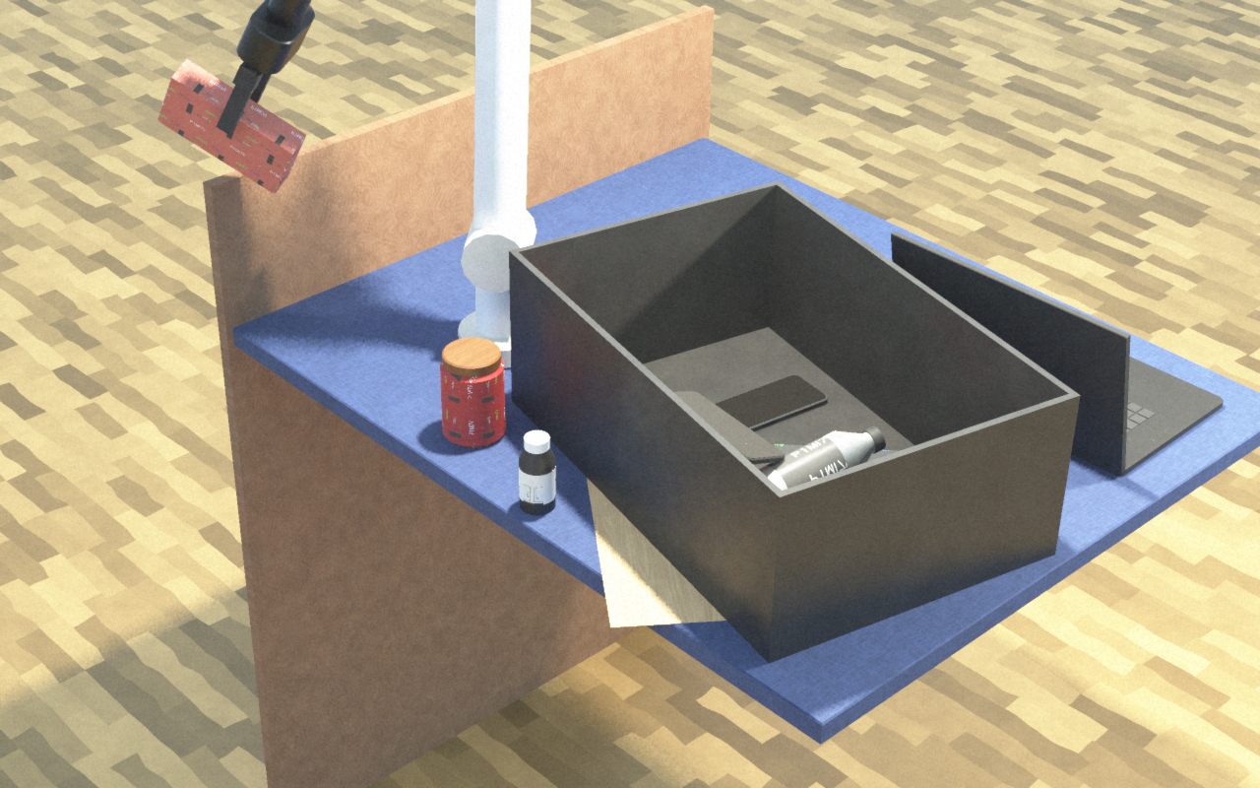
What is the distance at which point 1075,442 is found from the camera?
8.388 ft

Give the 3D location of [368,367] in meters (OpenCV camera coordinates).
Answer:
(-0.345, -0.034, 2.722)

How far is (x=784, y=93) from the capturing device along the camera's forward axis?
227.41 inches

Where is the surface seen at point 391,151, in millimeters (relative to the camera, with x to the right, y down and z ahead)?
(-333, -338, 2873)

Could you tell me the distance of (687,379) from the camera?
2.703 m

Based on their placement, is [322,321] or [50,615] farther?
[50,615]

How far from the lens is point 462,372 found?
2.505 meters

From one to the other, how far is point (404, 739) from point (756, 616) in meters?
1.350

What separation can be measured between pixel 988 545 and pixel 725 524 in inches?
12.52

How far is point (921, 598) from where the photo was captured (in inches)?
90.87

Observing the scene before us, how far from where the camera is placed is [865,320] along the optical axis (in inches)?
102.48

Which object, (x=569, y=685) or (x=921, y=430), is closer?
(x=921, y=430)

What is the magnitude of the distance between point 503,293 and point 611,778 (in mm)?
1086

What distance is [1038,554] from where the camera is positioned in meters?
2.380

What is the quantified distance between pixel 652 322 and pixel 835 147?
288.3 cm

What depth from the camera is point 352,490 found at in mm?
3096

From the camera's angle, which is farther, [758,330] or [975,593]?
[758,330]
